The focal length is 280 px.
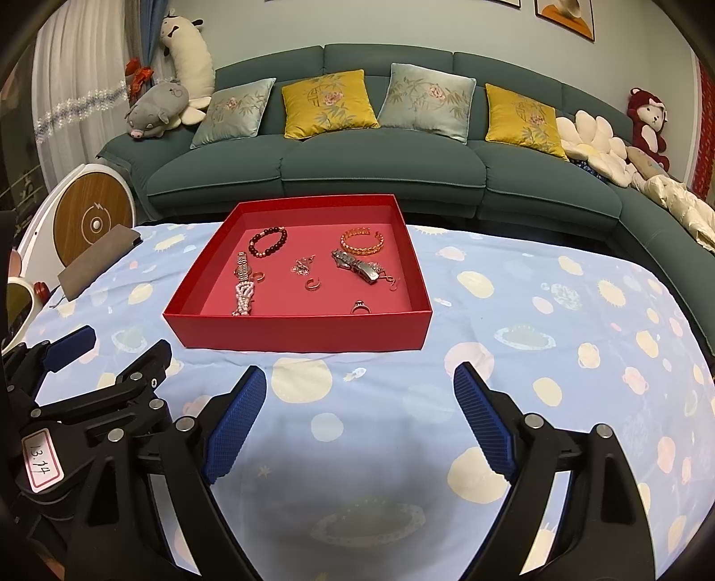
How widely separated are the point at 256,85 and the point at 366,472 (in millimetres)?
1562

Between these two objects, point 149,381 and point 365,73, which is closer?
point 149,381

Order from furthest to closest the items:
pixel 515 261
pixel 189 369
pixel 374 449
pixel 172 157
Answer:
1. pixel 172 157
2. pixel 515 261
3. pixel 189 369
4. pixel 374 449

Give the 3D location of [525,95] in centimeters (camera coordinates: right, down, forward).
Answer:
(90.0, -104.1, 99.2)

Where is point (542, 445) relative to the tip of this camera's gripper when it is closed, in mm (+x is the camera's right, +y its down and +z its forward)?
(49, 6, -76)

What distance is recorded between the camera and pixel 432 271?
0.323 meters

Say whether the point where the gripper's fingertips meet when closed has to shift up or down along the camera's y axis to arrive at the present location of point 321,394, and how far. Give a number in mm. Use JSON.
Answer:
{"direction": "down", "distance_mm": 47}

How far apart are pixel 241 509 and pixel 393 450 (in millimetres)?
120

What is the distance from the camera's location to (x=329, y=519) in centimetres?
13.3

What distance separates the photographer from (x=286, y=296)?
29.5cm

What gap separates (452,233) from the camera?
388mm

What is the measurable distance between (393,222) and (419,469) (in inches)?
12.36

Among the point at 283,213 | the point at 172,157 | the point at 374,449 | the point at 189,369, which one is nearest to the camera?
the point at 374,449

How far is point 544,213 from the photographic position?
791 millimetres

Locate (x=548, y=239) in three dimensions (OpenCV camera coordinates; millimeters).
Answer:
(786, -207, 919)

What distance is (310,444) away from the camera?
17.6 centimetres

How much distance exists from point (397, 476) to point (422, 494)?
2.3cm

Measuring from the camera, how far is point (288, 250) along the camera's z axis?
14.22 inches

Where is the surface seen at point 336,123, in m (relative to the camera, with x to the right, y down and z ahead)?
(-0.090, -0.708, 1.020)

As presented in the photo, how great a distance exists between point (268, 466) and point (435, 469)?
11.9 centimetres

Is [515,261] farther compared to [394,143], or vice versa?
[394,143]

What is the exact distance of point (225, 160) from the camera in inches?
34.78

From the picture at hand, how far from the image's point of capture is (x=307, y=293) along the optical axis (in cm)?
29.8

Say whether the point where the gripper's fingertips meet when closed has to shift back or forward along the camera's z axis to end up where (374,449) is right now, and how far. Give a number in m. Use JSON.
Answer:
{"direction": "forward", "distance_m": 0.043}

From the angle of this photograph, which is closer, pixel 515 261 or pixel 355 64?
pixel 515 261

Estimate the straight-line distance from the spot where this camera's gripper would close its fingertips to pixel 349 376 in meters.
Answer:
0.096

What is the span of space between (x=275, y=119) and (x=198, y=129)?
43.4 cm
